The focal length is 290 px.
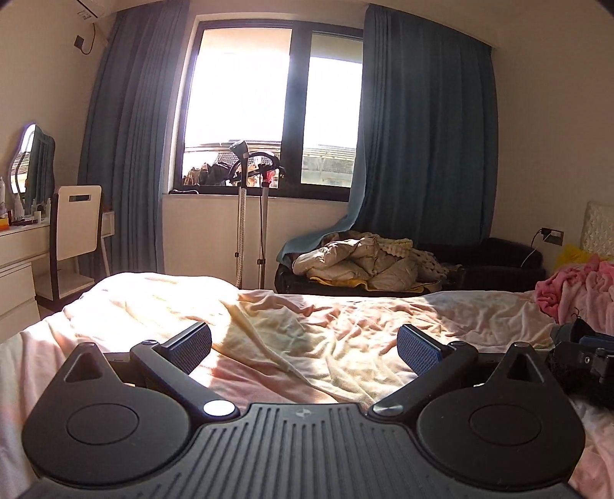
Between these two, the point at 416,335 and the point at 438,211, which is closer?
the point at 416,335

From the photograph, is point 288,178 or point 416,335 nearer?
point 416,335

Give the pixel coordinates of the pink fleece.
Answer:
(575, 291)

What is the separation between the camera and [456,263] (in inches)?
74.51

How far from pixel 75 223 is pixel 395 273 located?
1.584 meters

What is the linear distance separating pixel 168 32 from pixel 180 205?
4.328 feet

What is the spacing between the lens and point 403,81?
1.618 meters

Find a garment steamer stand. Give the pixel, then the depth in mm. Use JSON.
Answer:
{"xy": [264, 220], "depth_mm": 1469}

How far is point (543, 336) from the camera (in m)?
0.550

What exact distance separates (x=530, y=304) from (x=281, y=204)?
1.516 m

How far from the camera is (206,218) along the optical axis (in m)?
1.788

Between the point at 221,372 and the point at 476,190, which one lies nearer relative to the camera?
the point at 221,372

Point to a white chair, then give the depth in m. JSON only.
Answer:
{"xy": [76, 222], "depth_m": 1.061}

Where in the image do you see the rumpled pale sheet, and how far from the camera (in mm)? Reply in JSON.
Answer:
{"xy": [307, 330], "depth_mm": 553}

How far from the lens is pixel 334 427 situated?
0.055m

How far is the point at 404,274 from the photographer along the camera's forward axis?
135.1 centimetres

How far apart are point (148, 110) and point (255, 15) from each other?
106.7cm

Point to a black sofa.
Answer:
[499,261]

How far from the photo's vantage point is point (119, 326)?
441mm

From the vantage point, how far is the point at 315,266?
137.8cm

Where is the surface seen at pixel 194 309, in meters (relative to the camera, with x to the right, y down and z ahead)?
(-0.218, 0.105, 0.548)

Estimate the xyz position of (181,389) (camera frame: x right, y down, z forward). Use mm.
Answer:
(-33, 36, 67)
